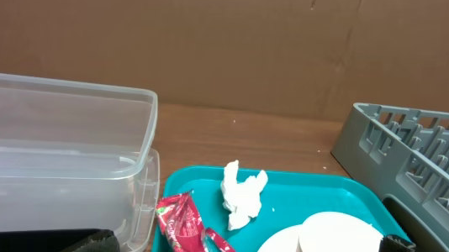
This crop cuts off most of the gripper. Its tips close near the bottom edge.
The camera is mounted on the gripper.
> How far is the red wrapper at pixel (x=178, y=216) laterally from where the fingertips are? Roughly is fine.
Left: 0.07 m.
> What forward distance along the tool axis separates the fingertips from the red wrapper at pixel (x=178, y=216)? Roughly is fine.
0.15 m.
